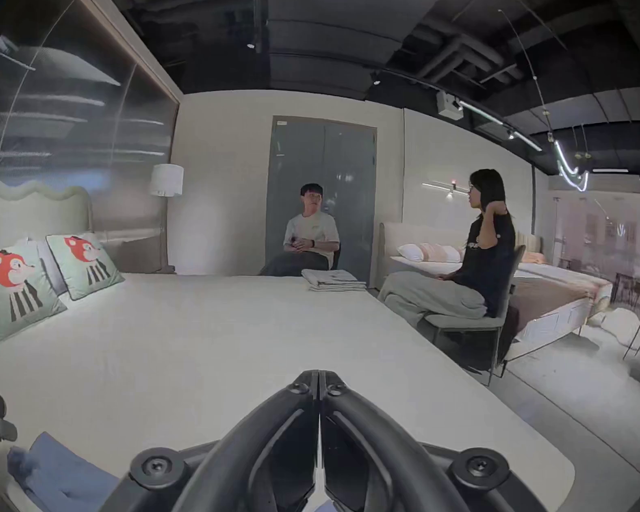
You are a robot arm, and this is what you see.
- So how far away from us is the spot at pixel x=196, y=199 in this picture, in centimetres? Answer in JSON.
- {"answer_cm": 270.1}
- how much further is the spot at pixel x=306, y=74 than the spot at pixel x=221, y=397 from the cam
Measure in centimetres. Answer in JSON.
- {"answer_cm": 200.0}
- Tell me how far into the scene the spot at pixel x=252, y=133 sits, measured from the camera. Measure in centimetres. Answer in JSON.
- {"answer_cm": 272.1}
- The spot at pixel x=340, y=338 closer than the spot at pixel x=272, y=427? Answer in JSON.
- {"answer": false}
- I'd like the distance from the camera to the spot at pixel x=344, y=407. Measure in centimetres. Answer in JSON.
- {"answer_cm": 7.4}
